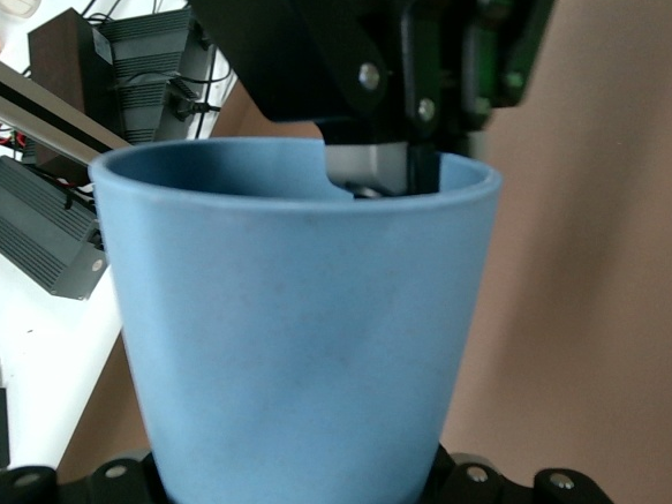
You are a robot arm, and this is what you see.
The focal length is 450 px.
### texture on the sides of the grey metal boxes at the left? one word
Ribbed

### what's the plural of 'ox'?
The plural of 'ox' is 'oxen'.

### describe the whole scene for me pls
A light blue cup fills the middle of the frame, with a black gripper finger reaching over its rim and more black linkage along the bottom edge. The right side is a plain brown surface with a soft shadow. At the upper left there are grey ribbed metal boxes and black cables by a white surface.

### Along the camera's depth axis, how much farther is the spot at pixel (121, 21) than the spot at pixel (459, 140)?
552 millimetres

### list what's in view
A light blue cup, black gripper parts, grey ribbed metal boxes, some cables, and brown and white surfaces.

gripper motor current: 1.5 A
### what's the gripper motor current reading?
The gripper motor current is 1.5 A.

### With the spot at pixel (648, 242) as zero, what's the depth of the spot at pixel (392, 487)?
-330 millimetres

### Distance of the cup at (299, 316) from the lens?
76 millimetres

